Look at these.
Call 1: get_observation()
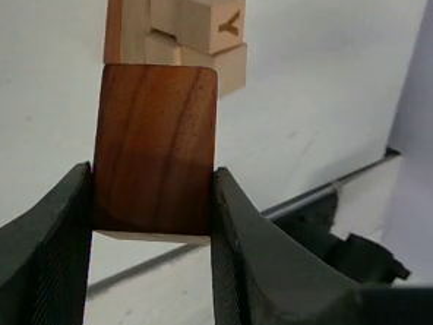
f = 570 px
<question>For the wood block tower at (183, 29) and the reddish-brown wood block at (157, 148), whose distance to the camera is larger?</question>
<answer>wood block tower</answer>
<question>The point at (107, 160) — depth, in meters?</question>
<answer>0.140</answer>
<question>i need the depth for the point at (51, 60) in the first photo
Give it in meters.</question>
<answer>0.377</answer>
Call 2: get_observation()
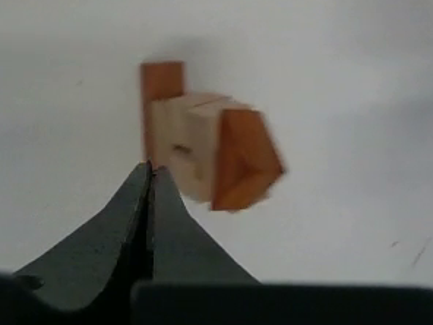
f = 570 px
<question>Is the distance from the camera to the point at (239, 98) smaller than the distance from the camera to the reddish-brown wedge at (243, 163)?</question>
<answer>no</answer>
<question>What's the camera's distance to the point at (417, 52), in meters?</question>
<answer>0.596</answer>
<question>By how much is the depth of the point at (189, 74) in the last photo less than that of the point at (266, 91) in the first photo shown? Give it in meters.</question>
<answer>0.140</answer>
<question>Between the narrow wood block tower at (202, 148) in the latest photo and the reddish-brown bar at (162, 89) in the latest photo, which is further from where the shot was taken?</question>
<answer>reddish-brown bar</answer>
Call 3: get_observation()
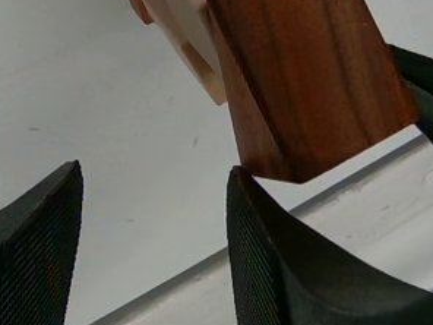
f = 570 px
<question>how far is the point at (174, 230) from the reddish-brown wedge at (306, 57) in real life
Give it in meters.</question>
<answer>0.244</answer>
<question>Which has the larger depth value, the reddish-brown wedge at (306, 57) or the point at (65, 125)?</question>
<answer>point at (65, 125)</answer>
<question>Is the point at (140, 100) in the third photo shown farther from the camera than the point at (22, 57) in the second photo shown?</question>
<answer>no</answer>
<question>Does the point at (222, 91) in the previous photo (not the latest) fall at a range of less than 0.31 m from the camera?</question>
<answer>no</answer>
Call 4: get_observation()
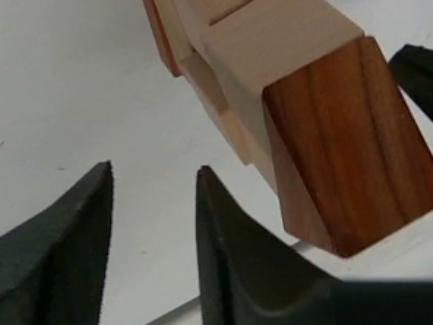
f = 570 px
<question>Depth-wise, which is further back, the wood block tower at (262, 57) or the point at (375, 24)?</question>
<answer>point at (375, 24)</answer>
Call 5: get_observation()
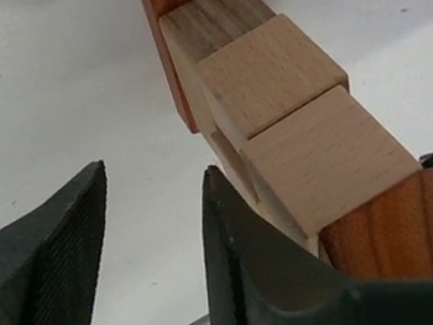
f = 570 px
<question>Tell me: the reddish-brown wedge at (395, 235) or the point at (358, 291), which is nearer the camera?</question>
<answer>point at (358, 291)</answer>
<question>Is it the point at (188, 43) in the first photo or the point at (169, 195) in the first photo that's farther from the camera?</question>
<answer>point at (188, 43) in the first photo</answer>
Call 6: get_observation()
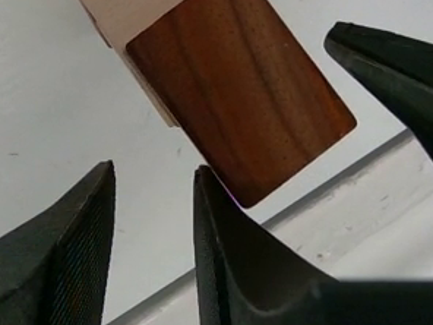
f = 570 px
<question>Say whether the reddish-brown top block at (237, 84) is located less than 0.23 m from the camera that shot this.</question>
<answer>yes</answer>
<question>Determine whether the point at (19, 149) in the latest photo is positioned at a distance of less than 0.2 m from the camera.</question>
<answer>no</answer>
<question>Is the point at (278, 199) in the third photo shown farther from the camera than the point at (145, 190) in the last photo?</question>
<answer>yes</answer>
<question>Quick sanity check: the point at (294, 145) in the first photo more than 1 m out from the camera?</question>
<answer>no</answer>
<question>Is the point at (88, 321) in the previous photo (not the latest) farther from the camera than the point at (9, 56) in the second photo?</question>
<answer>no</answer>
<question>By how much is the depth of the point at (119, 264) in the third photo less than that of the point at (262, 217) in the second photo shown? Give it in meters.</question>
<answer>0.178</answer>
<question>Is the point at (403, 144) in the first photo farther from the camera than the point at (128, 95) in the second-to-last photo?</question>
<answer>yes</answer>
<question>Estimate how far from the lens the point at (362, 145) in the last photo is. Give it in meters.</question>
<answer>0.397</answer>
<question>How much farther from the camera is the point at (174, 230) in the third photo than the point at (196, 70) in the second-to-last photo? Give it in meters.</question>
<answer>0.188</answer>
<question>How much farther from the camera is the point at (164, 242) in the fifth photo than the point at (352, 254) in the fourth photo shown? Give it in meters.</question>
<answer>0.174</answer>
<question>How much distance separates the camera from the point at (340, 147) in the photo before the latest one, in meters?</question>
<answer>0.132</answer>
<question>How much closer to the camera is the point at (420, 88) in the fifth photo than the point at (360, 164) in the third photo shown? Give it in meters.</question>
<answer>0.081</answer>
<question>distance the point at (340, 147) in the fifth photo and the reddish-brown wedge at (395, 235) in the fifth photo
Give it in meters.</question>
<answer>0.022</answer>
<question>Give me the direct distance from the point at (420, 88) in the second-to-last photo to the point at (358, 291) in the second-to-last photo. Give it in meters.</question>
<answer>0.303</answer>
